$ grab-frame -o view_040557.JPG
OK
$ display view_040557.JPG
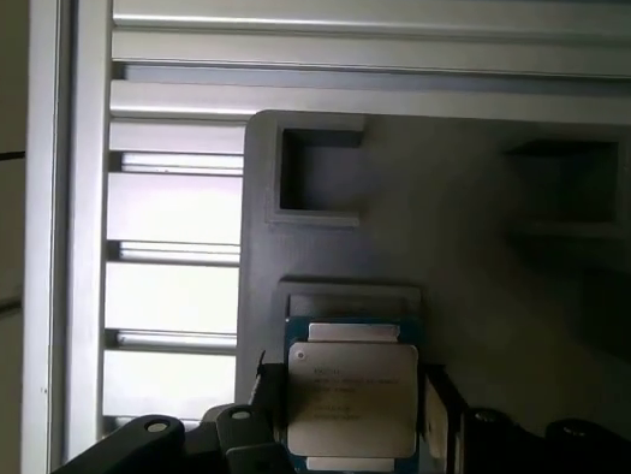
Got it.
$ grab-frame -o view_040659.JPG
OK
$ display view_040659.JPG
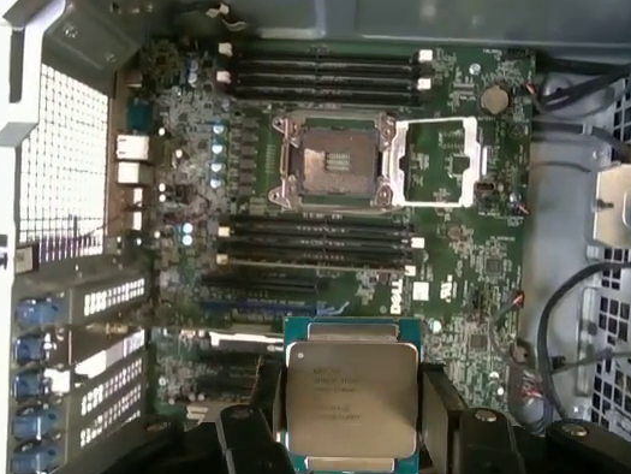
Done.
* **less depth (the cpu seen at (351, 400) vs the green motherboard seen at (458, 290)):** the cpu
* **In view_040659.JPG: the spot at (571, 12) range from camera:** 30.0 centimetres
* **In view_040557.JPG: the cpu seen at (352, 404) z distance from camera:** 15.4 centimetres
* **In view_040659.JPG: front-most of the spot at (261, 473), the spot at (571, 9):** the spot at (261, 473)
